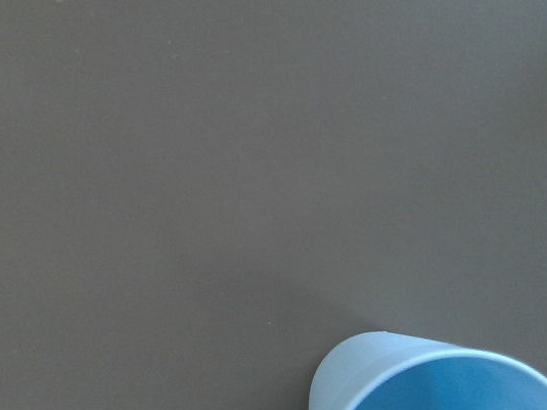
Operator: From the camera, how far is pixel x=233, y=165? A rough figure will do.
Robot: 206mm
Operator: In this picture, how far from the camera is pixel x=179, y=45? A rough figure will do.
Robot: 209mm
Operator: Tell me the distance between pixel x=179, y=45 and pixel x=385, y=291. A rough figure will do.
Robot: 139mm
